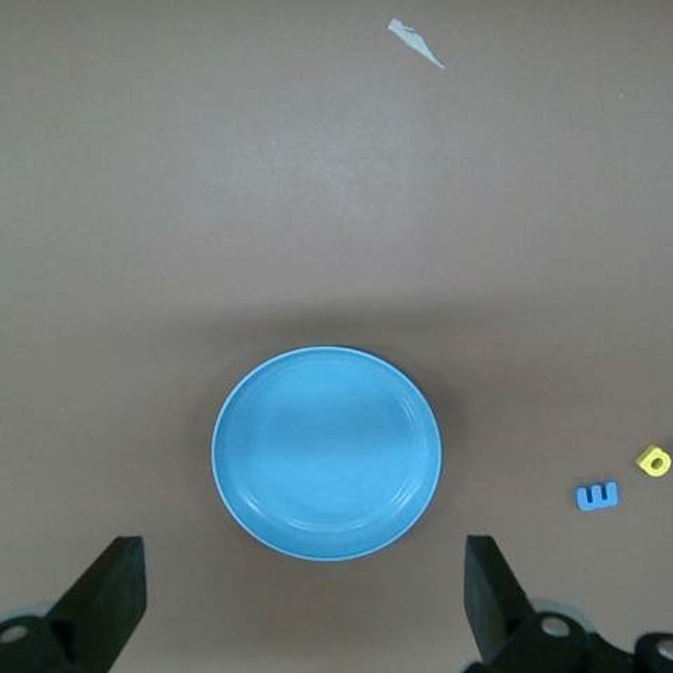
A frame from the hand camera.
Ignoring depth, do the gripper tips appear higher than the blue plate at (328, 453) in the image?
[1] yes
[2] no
2
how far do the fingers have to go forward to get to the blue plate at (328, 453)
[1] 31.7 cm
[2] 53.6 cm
1
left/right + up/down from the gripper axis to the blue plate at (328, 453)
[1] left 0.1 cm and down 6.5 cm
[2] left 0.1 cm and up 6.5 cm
1
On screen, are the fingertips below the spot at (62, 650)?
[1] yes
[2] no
2
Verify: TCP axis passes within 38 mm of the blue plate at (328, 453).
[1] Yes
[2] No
2
